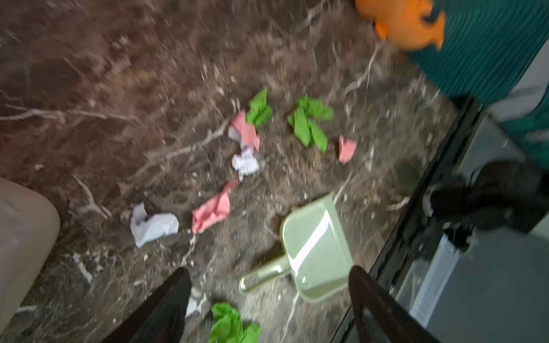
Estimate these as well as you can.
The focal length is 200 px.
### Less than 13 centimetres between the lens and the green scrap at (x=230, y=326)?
no

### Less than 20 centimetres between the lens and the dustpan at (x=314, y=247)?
no

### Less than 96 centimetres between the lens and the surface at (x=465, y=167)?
yes

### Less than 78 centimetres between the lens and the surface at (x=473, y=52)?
yes

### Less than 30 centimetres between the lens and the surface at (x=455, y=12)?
no

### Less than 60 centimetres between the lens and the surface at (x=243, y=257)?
yes

